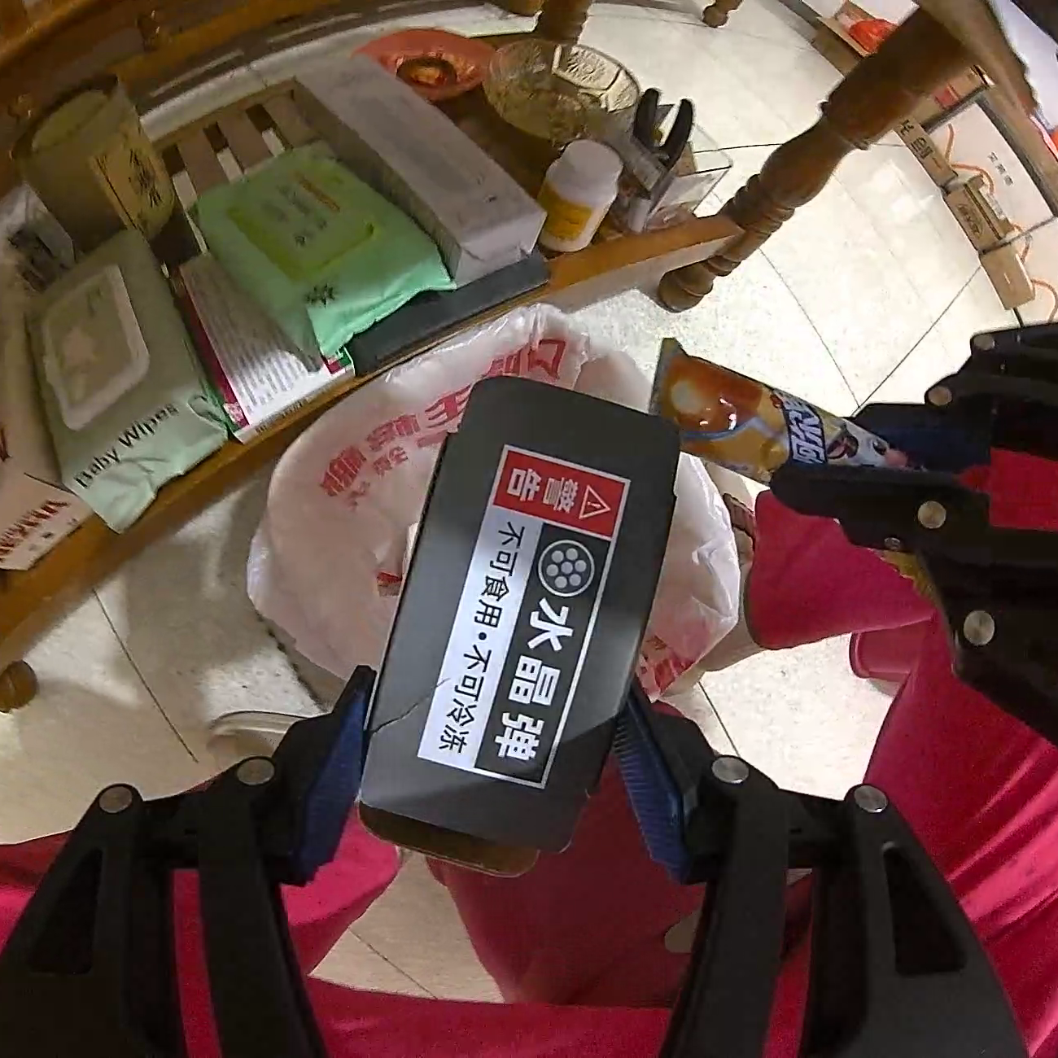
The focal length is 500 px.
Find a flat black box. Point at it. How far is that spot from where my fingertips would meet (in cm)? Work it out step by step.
Where the fingertips would meet: at (491, 677), depth ≈ 13.1 cm
Flat black box: at (529, 602), depth ≈ 9.9 cm
Ahead = object depth - fingertip depth = 9.9 - 13.1 = -3.2 cm
Right of the fingertips ≈ 0.8 cm
Down from the fingertips ≈ -2.4 cm
Total distance = √(ahead² + right² + down²) = √((-3.2)² + 0.8² + (-2.4)²) = 4.1 cm
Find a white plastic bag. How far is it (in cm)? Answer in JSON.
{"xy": [366, 481], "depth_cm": 30.8}
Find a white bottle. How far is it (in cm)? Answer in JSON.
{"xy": [578, 194], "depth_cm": 26.0}
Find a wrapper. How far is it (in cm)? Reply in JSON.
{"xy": [732, 415], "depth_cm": 10.6}
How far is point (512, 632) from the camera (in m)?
0.10
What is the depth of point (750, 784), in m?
0.07
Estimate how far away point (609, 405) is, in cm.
10.2
